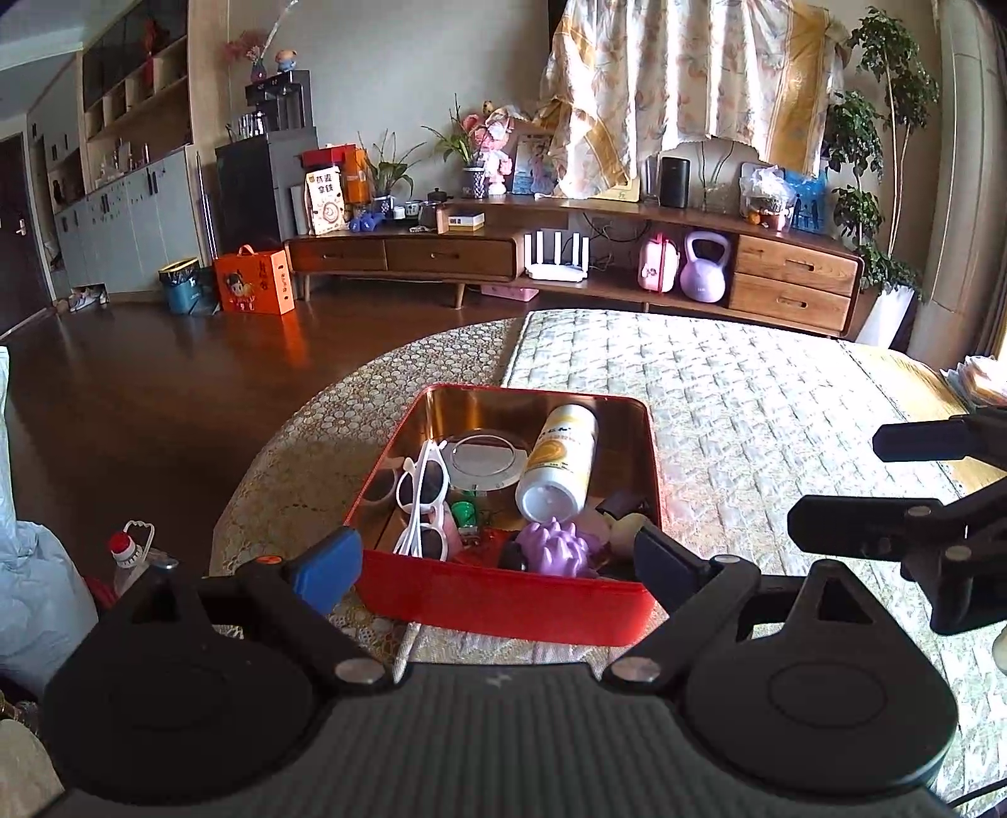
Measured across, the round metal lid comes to 6.0 centimeters.
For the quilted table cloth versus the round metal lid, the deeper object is the quilted table cloth.
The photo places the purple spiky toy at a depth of 25.5 centimeters.
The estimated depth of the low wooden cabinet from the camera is 185.1 centimeters.
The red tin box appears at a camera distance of 24.2 centimeters.
